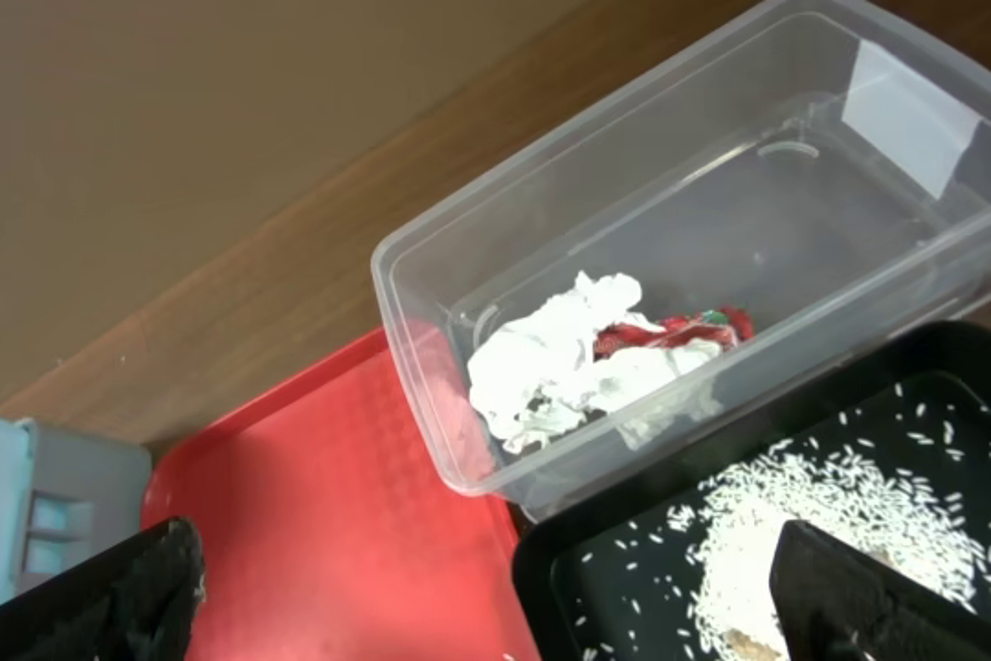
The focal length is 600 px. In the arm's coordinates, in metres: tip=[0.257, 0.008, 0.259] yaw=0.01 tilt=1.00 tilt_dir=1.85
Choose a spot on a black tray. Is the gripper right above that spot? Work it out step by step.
Black tray: at (958, 368)
Spot straight below the gripper: (685, 628)
Gap right in the image ≈ 0.158 m
Gap up in the image ≈ 0.119 m
Image right, in the arm's axes = (cos(yaw), sin(yaw)) = (cos(0.01), sin(0.01)) = (1.000, 0.010)
Image up, in the arm's axes = (-sin(yaw), cos(yaw)) = (-0.010, 1.000)
Move = gap right × image right + gap up × image up = 0.158 × (1.000, 0.010) + 0.119 × (-0.010, 1.000) = (0.157, 0.121) m
Goal = tip + move = (0.257, 0.008) + (0.157, 0.121) = (0.414, 0.129) m
Length of the move = √(0.157² + 0.121²) = 0.198 m
Lined up (within 0.02 m)? 0.198 ≥ 0.02, so no
